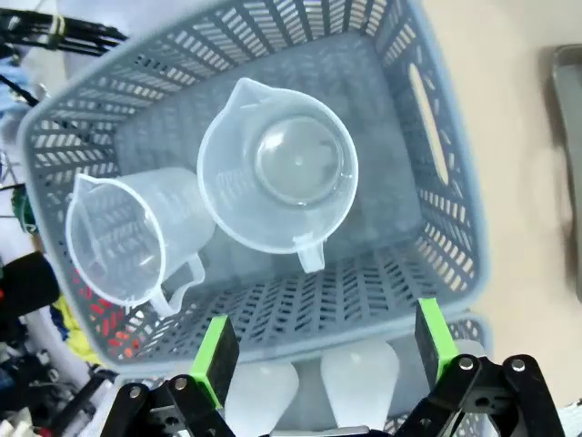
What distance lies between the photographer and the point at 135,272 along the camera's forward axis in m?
0.252

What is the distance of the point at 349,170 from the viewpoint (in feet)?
0.656

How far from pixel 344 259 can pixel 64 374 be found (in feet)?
7.569

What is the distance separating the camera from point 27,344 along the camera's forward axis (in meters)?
1.684

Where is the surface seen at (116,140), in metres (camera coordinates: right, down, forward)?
(-0.191, -0.090, 0.314)

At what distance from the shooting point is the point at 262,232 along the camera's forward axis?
0.216m

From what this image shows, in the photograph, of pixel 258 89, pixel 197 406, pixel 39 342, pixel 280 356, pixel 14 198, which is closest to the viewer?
pixel 197 406

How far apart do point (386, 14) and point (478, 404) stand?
230 mm

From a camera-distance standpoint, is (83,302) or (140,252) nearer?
(83,302)

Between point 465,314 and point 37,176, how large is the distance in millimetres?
331

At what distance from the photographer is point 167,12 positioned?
1.113m

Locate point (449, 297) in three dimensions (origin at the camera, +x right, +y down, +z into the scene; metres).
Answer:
(0.098, 0.046, 0.190)

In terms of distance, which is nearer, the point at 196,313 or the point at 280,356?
the point at 280,356

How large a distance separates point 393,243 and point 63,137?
0.323 m

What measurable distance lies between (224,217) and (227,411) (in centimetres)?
19.7

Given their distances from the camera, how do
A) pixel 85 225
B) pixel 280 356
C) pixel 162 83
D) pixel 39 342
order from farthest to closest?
pixel 39 342
pixel 162 83
pixel 85 225
pixel 280 356

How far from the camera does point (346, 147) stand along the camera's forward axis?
0.194 metres

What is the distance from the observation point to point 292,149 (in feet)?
0.964

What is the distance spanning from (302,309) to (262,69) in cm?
21.1

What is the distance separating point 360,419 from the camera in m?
0.253

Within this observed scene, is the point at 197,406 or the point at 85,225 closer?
the point at 197,406

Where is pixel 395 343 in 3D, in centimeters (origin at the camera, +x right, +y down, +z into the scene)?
(10.8, 12.8, 32.7)

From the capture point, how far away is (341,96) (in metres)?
0.277
